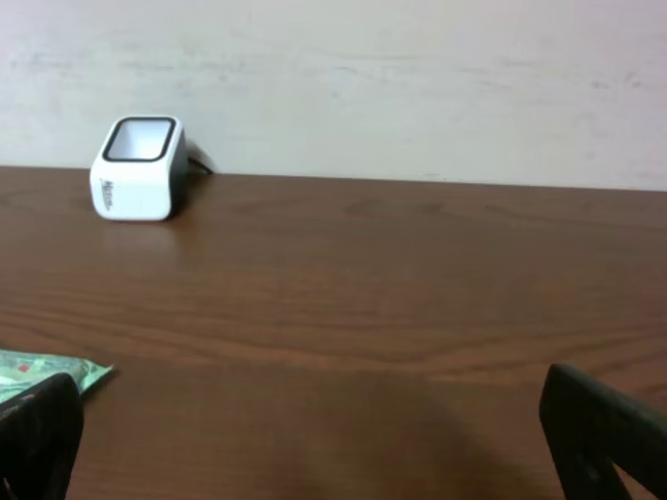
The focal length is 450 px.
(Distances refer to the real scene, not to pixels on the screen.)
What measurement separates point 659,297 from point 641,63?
290 mm

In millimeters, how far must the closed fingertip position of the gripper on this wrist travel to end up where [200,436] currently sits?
202

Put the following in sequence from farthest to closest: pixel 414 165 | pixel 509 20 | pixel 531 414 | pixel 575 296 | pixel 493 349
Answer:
pixel 414 165, pixel 509 20, pixel 575 296, pixel 493 349, pixel 531 414

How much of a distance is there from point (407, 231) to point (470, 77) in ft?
0.680

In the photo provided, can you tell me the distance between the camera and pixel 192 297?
1.248 ft

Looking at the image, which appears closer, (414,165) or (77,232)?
(77,232)

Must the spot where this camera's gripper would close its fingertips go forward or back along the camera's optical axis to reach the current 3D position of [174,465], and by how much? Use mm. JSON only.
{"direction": "forward", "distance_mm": 155}

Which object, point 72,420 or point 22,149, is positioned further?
point 22,149

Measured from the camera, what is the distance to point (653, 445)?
70mm

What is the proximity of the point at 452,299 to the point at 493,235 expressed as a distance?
0.421ft

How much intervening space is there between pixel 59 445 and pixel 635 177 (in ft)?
2.237

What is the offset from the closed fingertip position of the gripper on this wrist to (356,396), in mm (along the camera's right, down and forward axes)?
(21, 62, 203)

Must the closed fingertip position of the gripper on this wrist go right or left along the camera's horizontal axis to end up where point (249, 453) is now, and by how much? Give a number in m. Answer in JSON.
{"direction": "left", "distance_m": 0.042}

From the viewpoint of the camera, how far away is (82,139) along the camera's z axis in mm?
601

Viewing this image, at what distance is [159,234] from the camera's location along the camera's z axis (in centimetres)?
46.9

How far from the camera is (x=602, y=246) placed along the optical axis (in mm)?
473

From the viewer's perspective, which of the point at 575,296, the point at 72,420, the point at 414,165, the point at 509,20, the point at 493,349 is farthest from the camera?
the point at 414,165

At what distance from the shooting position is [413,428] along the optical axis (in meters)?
0.279

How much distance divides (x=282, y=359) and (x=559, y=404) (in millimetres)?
250

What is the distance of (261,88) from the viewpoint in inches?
21.87

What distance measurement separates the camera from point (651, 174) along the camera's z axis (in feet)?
1.933

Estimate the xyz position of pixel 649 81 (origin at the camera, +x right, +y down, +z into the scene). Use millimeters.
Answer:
(360, -193, 535)

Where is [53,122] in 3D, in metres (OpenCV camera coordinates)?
(-0.384, -0.175, 0.590)

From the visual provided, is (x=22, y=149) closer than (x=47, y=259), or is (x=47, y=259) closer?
(x=47, y=259)

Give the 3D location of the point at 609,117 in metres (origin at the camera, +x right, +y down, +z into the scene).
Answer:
(0.328, -0.159, 0.557)

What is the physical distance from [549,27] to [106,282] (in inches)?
21.07

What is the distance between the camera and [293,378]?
0.310 metres
